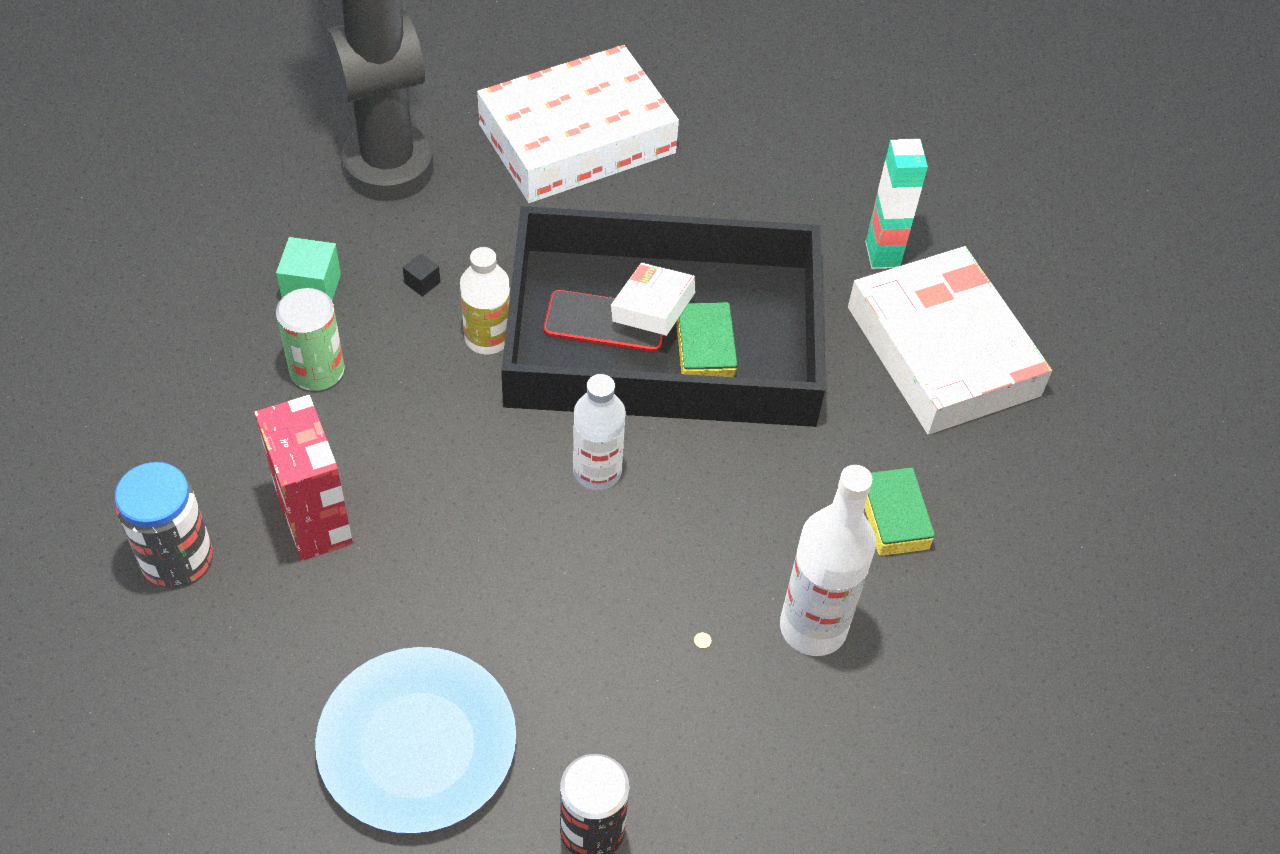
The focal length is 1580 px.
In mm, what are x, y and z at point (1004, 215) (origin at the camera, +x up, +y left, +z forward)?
(285, -491, 2126)

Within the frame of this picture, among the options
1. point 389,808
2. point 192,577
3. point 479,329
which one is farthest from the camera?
point 479,329

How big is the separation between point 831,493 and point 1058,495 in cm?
27.1

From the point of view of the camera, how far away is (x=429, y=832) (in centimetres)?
160.2

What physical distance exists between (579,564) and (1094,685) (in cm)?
58.4

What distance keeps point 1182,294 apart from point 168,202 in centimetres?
133.2

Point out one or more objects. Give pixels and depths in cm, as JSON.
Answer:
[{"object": "bottle", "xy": [598, 435], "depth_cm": 175.4}]

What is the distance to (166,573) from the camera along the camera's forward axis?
1.717 meters

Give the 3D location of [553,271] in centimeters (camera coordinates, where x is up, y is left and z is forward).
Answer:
(20.0, 11.1, 203.0)

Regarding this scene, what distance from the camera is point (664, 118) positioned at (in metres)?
2.112

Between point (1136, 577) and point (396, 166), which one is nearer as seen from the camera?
point (1136, 577)

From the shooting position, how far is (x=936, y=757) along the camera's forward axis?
1.674 meters

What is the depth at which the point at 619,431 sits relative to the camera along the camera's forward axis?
1767 millimetres

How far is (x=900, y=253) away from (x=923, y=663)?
57.2 cm

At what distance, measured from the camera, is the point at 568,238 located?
6.645ft

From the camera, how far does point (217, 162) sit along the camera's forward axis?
6.943ft

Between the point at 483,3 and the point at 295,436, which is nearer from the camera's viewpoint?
the point at 295,436

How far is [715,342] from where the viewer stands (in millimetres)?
1932
